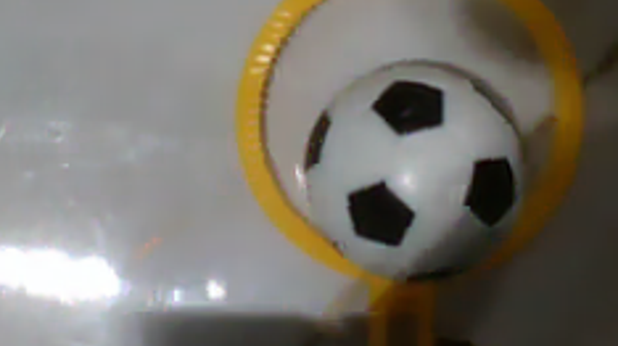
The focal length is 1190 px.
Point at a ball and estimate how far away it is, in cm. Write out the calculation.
Location: (413, 154)
Endpoints: (343, 255), (486, 88)
Size in pixels = √((486 − 343)² + (255 − 88)²) = 220 px
Real size ≈ 4.2 cm
Depth = focal length × real size ÷ size in pixels = 1190 × 4.2 ÷ 220 = 22.7 cm
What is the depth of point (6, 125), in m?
0.237
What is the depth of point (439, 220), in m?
0.213
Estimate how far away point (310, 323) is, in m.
0.233
